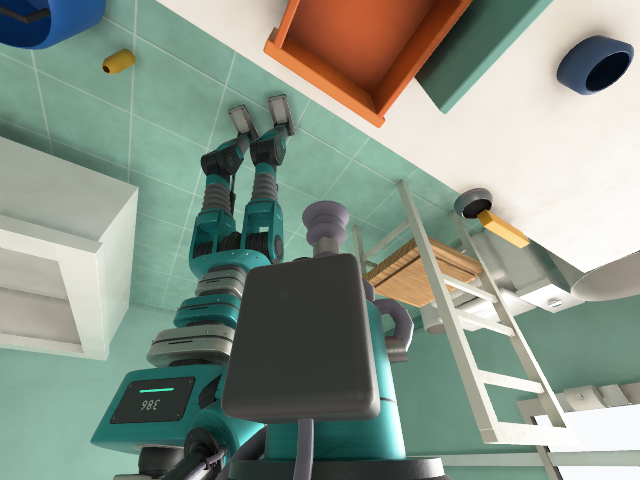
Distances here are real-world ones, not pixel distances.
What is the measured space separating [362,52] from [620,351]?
2467 mm

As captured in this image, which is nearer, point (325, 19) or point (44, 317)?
point (325, 19)

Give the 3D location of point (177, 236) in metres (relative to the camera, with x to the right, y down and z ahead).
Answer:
(-1.074, -0.026, 1.915)

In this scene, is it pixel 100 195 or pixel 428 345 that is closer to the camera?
pixel 100 195

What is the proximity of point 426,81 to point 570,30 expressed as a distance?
21.5 centimetres

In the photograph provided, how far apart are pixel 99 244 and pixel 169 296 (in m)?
1.75

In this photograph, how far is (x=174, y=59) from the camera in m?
1.08

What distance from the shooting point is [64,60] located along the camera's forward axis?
3.528 feet

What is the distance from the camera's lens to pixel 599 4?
288mm

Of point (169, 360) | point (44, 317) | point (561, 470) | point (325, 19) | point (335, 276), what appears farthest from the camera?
point (44, 317)

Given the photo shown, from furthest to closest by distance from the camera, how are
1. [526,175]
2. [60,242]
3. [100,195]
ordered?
[100,195], [60,242], [526,175]

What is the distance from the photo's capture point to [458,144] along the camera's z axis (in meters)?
0.41

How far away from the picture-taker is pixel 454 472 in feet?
7.15

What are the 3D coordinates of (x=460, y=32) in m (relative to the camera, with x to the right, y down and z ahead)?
(0.132, -0.196, 0.239)

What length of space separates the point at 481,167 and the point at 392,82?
0.27 meters

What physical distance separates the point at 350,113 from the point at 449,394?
290.2 cm

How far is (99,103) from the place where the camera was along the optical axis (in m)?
1.21

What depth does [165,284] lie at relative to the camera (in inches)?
95.58

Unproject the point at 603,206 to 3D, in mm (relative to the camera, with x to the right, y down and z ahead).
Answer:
(578, -68, 518)

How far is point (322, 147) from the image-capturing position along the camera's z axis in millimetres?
1382

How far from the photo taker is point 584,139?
40.9cm

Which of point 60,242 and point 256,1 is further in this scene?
point 60,242

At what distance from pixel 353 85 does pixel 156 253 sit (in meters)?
2.25
